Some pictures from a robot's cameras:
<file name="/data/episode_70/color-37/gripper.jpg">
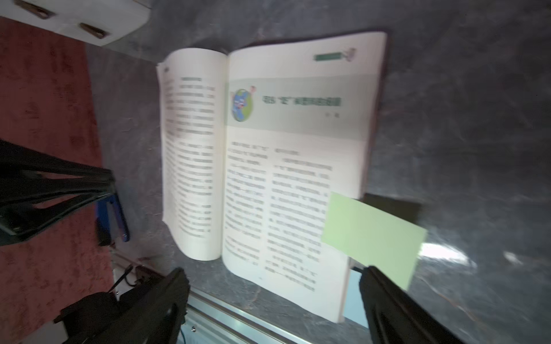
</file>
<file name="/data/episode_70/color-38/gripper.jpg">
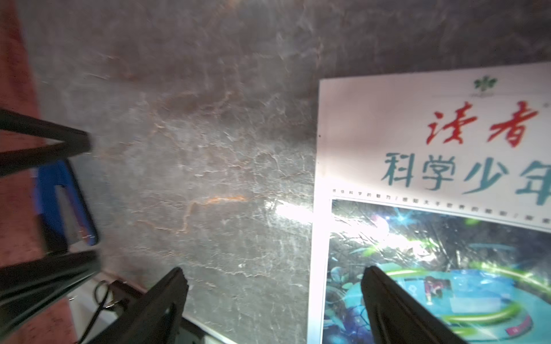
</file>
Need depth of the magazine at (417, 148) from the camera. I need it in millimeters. That's 132 mm.
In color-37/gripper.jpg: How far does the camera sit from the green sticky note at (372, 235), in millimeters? Estimated at 178 mm.
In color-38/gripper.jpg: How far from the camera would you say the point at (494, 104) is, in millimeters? I'd say 113 mm.
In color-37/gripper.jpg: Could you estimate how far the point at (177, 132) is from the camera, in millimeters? About 259 mm from the camera.
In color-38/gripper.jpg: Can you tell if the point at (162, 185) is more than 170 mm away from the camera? yes
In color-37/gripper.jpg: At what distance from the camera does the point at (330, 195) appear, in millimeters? It's about 195 mm away.
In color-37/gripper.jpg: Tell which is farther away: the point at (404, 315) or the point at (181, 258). Looks like the point at (181, 258).
